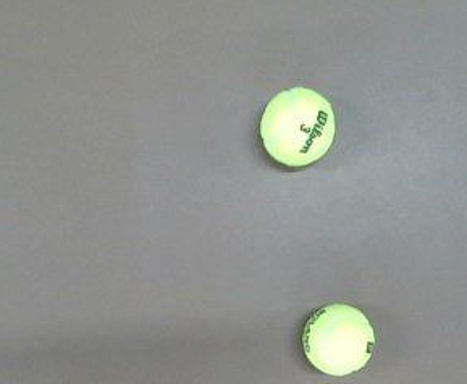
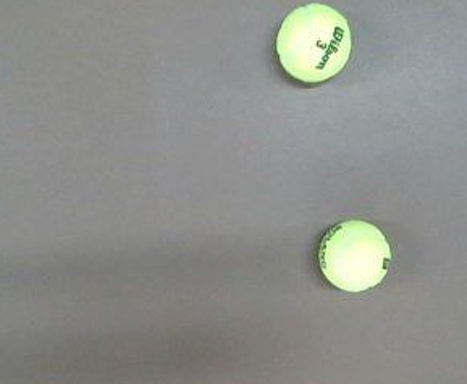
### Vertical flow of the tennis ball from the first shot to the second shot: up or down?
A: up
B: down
A

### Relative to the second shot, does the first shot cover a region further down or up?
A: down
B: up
B

